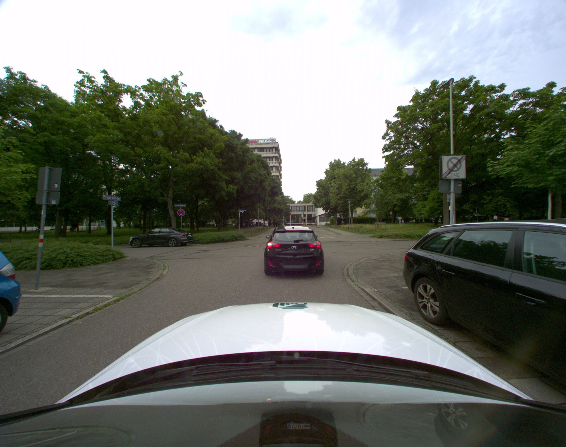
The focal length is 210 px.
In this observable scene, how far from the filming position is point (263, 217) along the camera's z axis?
48.9 m

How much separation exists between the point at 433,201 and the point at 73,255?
33.4 m

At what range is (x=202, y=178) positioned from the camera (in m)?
25.8

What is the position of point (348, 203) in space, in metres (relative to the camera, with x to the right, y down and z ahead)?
(10.57, -3.15, 36.43)

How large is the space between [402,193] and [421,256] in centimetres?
3738

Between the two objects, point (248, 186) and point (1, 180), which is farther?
point (248, 186)

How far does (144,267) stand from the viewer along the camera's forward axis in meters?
7.88

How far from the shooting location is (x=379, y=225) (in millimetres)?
27403

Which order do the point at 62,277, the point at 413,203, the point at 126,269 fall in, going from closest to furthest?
the point at 62,277 → the point at 126,269 → the point at 413,203

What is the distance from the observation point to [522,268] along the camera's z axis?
6.68 ft

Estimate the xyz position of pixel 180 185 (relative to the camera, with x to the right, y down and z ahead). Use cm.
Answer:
(-982, -330, 1946)

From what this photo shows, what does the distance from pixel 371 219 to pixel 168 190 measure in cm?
4190

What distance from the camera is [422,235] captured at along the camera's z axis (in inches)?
139

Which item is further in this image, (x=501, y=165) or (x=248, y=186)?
(x=248, y=186)

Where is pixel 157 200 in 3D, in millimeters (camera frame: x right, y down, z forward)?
(-13970, -2321, 22887)

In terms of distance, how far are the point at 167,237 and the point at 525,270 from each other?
55.7 feet

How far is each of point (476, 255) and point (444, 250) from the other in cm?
39

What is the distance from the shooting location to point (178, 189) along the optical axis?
63.4ft

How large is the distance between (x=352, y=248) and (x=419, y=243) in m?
9.26

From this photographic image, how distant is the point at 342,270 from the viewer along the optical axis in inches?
274

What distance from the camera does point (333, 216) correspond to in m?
47.3

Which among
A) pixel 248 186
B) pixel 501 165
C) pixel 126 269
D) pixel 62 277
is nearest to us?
pixel 62 277

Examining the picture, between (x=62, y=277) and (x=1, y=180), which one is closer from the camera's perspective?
(x=62, y=277)
